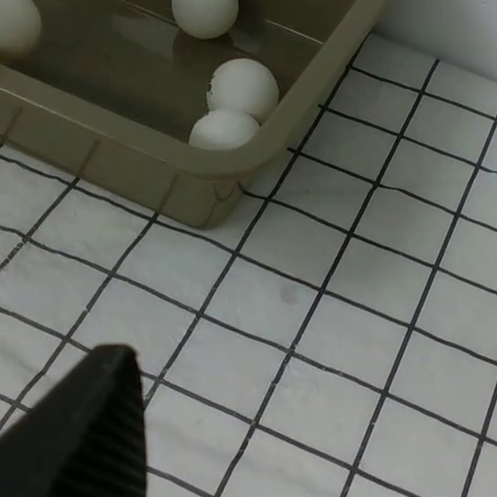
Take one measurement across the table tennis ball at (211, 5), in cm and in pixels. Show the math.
Actual span ≈ 3.9 cm
Edges: (172, 5), (238, 5)
Span in pixels = 238 - 172 = 66 px
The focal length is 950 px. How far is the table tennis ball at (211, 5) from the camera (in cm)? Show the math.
Depth = focal length · actual span / span in pixels = 950 · 3.9 / 66 = 56.1 cm
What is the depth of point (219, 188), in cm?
44.8
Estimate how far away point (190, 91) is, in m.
0.552
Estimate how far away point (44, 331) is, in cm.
44.1
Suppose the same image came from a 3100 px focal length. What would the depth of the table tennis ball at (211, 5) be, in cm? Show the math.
Depth = focal length · actual span / span in pixels = 3100 · 3.9 / 66 = 183.2 cm
